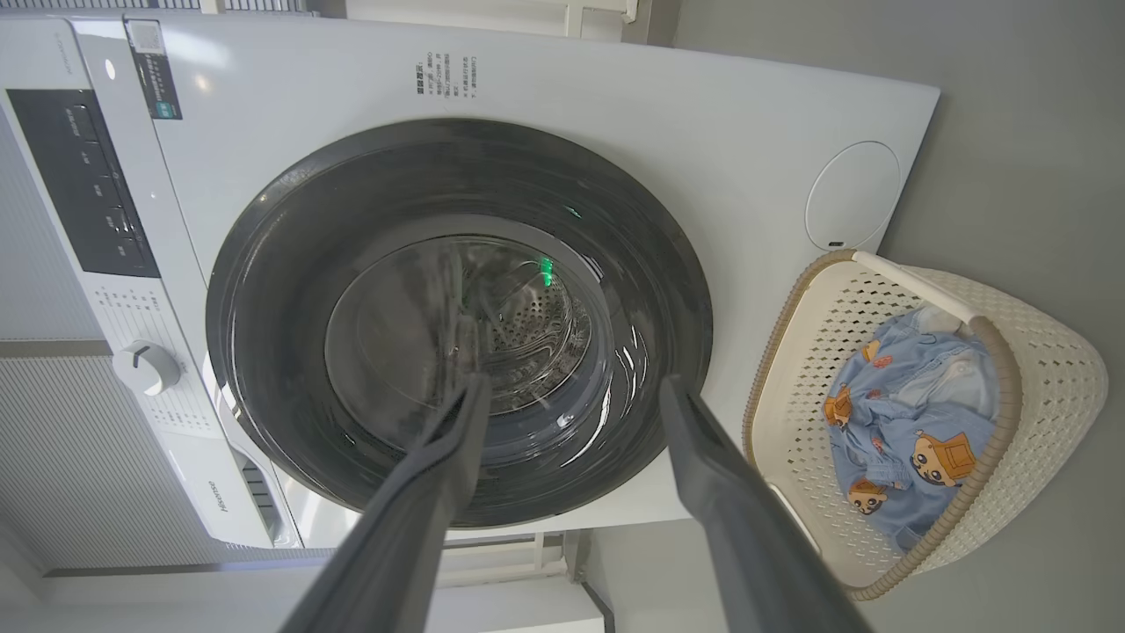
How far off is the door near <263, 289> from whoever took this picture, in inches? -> 14.0 inches
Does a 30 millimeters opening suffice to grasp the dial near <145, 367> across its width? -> no
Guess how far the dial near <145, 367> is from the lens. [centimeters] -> 40.3 centimeters
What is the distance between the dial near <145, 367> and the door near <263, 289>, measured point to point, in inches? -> 6.8 inches
